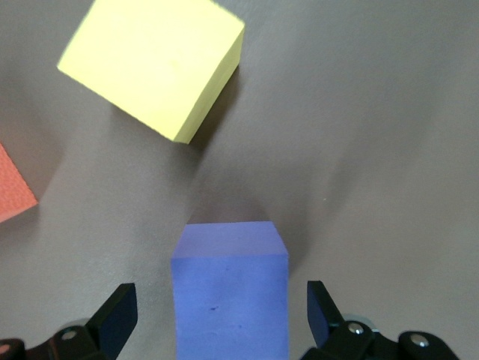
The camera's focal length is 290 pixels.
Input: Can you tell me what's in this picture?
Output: A yellow block, a blue-purple block and part of an orange-red one lie on a plain grey surface, with two black gripper fingers at the bottom edge.
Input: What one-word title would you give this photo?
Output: Blocks
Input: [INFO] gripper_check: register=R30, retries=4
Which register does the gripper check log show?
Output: The log shows register R30.
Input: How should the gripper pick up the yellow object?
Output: Grip it by opposite flat sides.
